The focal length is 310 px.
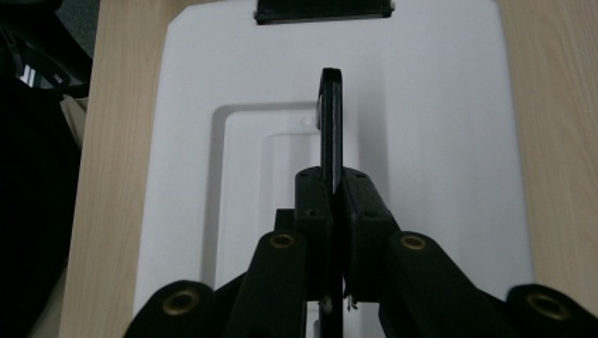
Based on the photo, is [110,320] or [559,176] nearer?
[559,176]

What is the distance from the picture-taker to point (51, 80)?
115.9 centimetres

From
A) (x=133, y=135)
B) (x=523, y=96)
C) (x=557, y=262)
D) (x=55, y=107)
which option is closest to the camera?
(x=557, y=262)

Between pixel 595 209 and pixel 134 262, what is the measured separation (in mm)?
430

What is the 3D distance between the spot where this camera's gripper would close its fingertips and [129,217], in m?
0.278

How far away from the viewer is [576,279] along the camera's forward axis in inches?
10.25

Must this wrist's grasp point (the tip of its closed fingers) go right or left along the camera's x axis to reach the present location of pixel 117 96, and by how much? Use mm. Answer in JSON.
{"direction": "left", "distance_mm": 213}

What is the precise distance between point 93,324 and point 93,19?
1.287 m

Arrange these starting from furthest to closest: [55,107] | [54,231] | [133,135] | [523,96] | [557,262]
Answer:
[55,107] > [54,231] > [133,135] > [523,96] > [557,262]

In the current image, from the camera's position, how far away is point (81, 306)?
0.304 metres

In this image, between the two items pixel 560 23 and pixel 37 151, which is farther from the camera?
pixel 37 151

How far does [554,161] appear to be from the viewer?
277 mm

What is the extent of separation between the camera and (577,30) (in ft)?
0.972

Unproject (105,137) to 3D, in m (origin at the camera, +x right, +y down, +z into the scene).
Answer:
(-0.213, -0.035, 0.336)

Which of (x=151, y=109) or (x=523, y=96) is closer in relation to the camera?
(x=523, y=96)

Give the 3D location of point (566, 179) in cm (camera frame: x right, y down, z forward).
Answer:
(24.1, 1.0, 27.4)

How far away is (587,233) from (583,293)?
2.02 inches

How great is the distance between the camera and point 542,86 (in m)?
0.290

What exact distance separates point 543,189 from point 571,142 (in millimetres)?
51

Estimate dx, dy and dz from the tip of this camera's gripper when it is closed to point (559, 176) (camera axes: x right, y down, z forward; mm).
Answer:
(227, 1, 162)

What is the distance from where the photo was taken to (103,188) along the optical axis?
0.325 metres

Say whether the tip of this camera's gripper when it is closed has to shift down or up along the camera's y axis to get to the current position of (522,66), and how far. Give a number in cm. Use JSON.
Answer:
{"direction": "up", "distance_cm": 10.6}

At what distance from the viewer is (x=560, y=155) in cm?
27.8

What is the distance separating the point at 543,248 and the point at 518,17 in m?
0.226

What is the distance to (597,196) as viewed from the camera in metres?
0.269

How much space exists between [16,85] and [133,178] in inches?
11.19

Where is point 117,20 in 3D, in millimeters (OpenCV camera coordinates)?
(-216, -178, 363)
